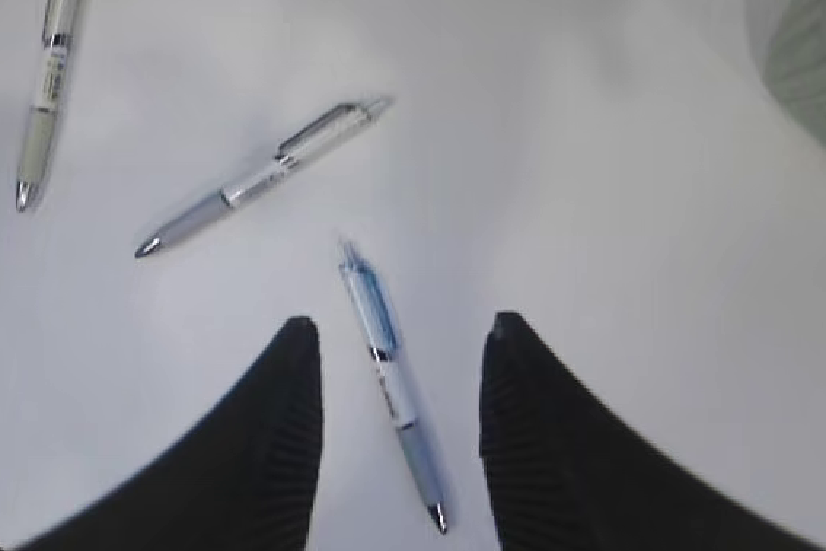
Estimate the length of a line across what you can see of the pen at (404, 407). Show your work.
True span ≈ 14.4 cm
Edges: (347, 243), (446, 526)
Apparent span = √((446 - 347)² + (526 - 243)²) = 300 px
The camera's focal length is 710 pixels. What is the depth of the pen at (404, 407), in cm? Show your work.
Distance = focal length × true span / apparent span = 710 × 14.4 / 300 = 34.1 cm
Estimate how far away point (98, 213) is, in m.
0.373
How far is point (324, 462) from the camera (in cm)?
35.6
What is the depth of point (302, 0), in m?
0.372
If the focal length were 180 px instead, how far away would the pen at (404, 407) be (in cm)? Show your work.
Distance = focal length × true span / apparent span = 180 × 14.4 / 300 = 8.6 cm
